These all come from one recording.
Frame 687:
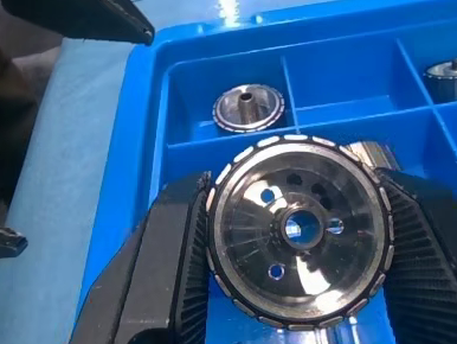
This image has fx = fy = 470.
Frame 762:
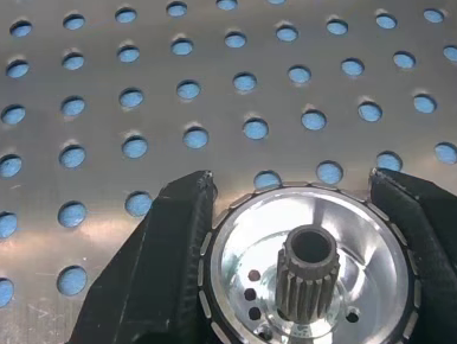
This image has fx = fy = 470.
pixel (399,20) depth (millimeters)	153
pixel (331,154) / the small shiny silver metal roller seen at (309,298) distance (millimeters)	66
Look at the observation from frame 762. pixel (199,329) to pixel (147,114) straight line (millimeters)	76
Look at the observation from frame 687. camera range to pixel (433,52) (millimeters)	212
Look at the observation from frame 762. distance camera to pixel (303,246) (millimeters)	76
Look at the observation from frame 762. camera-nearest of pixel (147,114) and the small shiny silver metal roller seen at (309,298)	small shiny silver metal roller seen at (309,298)
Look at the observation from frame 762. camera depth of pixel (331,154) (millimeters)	131
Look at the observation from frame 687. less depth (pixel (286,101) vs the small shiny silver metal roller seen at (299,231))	small shiny silver metal roller seen at (299,231)
